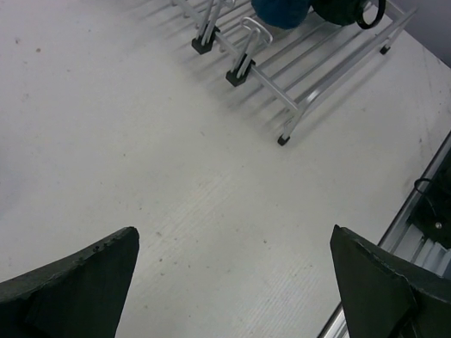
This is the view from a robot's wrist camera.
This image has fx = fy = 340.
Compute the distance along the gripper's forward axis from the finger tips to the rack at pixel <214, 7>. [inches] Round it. Roughly 14 in ahead of the tips.
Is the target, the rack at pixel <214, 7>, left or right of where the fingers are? Pretty sure it's left.
